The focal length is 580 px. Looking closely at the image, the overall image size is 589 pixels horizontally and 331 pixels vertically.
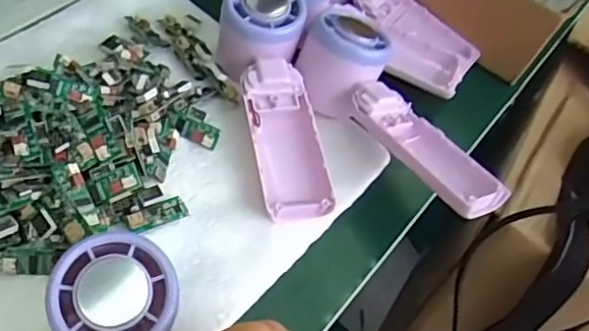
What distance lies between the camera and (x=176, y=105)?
37.2 centimetres

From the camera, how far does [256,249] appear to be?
337mm

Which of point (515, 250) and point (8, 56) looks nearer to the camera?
point (8, 56)

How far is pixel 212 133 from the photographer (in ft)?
1.193

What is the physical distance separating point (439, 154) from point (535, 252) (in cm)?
9.7

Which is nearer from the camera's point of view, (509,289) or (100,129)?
(100,129)

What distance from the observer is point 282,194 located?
0.345 meters

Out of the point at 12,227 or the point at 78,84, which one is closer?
the point at 12,227

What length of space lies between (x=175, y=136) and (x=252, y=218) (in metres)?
0.071

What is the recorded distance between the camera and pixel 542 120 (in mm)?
479

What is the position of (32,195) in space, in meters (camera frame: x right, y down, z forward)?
(-0.139, 0.016, 0.296)

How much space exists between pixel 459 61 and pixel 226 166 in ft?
0.644

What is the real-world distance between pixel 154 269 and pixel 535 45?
32.9 centimetres

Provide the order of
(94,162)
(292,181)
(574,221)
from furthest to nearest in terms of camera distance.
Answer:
(574,221) → (292,181) → (94,162)

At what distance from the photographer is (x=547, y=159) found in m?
0.447

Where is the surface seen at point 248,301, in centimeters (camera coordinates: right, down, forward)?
(-2.5, 7.5, 31.8)

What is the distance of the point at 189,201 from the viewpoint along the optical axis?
341 millimetres

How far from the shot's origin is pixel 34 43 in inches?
15.20

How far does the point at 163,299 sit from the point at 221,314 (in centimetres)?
6.6

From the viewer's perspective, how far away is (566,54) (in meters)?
0.540

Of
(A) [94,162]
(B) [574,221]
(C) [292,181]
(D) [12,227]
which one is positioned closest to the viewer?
(D) [12,227]

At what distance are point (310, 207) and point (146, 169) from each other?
99 mm

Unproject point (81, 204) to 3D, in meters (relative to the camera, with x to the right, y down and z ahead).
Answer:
(-0.115, 0.021, 0.306)
